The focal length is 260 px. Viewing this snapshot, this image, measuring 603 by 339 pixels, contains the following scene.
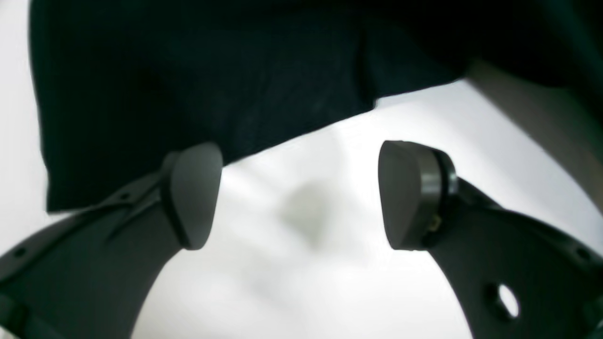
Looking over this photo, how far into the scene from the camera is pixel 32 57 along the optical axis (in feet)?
0.620

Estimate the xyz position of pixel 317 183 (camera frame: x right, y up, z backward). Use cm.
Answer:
(0.7, -0.7, -15.9)

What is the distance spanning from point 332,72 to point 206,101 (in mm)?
86

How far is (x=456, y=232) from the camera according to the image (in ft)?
0.236

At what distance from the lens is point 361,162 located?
0.156m

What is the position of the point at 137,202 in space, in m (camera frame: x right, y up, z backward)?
(-0.046, -0.008, -0.069)

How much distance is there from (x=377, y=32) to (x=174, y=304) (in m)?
0.215

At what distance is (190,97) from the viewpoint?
6.82 inches

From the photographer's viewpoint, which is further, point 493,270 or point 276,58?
point 276,58

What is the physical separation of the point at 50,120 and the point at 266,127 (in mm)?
163

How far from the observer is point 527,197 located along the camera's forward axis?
14.3cm

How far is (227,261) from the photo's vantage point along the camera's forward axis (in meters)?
0.161

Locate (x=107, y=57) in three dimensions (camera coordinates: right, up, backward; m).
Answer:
(-0.144, 0.083, -0.183)

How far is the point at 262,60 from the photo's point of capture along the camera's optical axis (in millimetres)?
168

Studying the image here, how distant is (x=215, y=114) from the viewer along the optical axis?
0.170m

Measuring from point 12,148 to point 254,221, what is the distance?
19.7 centimetres

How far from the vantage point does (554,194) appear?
0.462ft

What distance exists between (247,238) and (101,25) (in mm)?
190

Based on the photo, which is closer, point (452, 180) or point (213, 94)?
point (452, 180)

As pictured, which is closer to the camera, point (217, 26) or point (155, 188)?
point (155, 188)

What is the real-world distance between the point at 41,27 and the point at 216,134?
16.8 cm
